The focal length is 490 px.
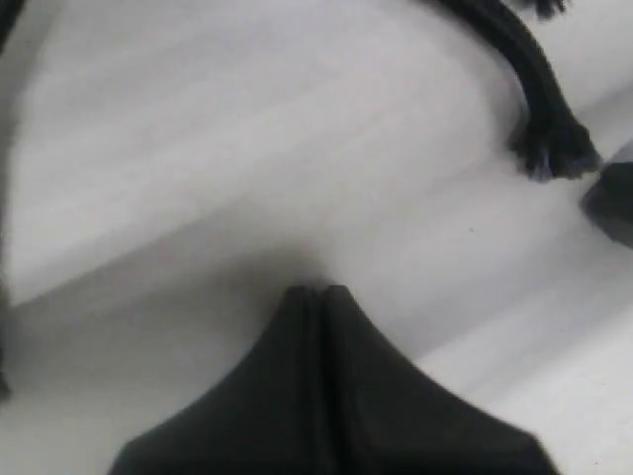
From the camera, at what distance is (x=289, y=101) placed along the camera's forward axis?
0.303ft

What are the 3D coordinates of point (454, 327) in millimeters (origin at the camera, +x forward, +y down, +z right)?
(130, 30, 37)

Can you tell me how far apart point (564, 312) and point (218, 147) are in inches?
4.40

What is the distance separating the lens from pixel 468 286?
0.413 feet

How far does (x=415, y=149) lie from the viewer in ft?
0.34

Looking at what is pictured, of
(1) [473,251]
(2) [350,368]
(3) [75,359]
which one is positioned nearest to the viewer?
(2) [350,368]

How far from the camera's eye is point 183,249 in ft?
0.32

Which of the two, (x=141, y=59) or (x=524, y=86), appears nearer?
(x=141, y=59)

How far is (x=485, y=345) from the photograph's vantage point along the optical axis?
13.7cm

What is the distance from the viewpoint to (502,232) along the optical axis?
0.12m

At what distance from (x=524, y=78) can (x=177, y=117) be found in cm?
7.5

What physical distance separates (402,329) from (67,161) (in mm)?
85

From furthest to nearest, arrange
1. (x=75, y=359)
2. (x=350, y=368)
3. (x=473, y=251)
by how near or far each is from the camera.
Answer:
(x=473, y=251) > (x=75, y=359) > (x=350, y=368)

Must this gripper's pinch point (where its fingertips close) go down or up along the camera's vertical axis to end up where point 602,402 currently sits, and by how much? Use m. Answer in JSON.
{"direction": "down", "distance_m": 0.031}

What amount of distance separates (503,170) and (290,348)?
0.218 ft

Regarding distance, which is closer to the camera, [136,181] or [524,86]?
[136,181]

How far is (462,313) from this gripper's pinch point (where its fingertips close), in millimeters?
39

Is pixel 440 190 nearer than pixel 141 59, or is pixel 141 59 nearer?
pixel 141 59

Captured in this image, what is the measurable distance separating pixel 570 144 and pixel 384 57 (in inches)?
2.10

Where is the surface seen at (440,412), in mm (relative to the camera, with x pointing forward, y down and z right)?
(64, 26, 16)

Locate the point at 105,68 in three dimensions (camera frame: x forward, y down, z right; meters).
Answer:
(0.081, -0.024, -0.035)

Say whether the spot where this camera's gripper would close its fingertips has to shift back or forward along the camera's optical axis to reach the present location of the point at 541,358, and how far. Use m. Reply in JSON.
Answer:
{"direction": "forward", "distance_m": 0.028}

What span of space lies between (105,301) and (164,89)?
43 millimetres

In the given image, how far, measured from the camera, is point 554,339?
0.479 feet

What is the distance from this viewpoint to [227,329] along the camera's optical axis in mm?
108

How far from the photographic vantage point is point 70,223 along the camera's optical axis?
8.9cm

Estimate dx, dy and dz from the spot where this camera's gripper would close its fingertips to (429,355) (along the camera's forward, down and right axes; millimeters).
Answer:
(12, 6, 29)
